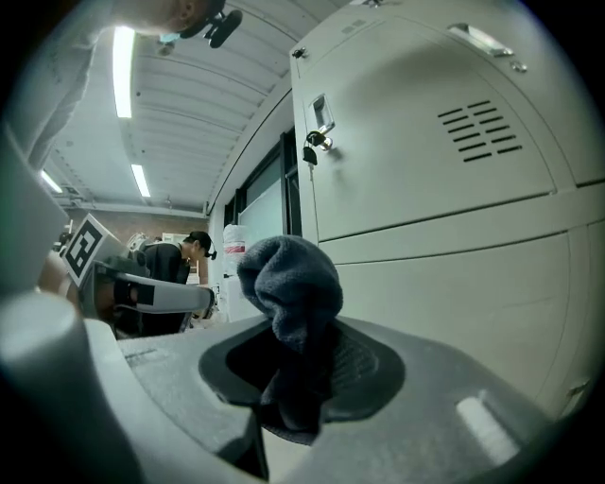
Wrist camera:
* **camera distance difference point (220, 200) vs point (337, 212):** 316 cm.
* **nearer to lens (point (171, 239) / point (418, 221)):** Point (418, 221).
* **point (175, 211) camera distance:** 320 cm.
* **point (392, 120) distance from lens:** 12 cm.
